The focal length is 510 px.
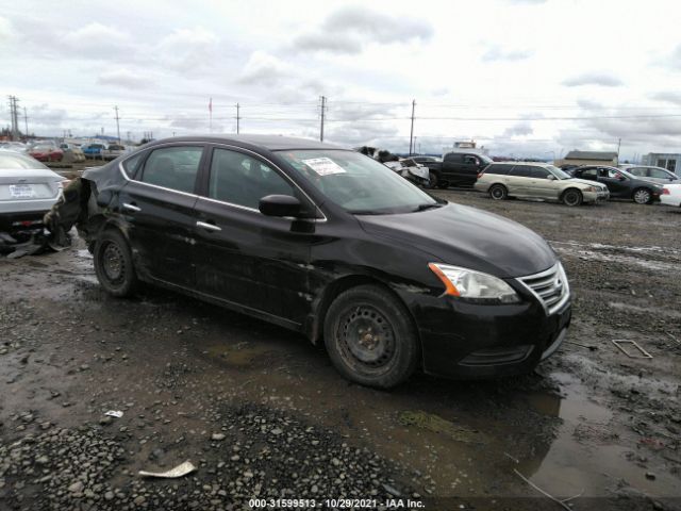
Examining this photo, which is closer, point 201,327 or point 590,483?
point 590,483

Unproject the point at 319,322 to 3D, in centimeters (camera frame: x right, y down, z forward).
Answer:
(-15, 47, 354)

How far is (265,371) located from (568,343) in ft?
8.50

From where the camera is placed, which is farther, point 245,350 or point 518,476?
point 245,350

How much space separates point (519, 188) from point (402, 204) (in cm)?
1680

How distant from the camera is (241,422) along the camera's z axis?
2.97 m

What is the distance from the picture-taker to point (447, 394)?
340 centimetres

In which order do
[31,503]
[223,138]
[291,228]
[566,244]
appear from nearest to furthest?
[31,503]
[291,228]
[223,138]
[566,244]

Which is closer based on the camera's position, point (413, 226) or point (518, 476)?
point (518, 476)

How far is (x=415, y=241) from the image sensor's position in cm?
320

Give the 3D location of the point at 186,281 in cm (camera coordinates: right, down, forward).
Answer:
(-132, 22, 432)

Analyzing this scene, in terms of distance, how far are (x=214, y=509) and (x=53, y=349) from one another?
7.73ft

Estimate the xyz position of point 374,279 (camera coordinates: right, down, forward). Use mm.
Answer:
(216, 154, 3258)

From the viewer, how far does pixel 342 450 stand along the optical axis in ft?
8.97

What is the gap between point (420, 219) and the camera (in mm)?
3613

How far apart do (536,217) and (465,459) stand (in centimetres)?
1224

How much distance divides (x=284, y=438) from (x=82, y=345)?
212 cm

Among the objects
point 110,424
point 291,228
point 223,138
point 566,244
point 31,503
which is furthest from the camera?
point 566,244

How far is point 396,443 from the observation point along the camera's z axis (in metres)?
2.82

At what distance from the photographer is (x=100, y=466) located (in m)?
2.54

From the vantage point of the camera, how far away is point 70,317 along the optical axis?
4.60m

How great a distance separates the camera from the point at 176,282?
443 cm

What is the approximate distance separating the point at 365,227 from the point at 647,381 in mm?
2359
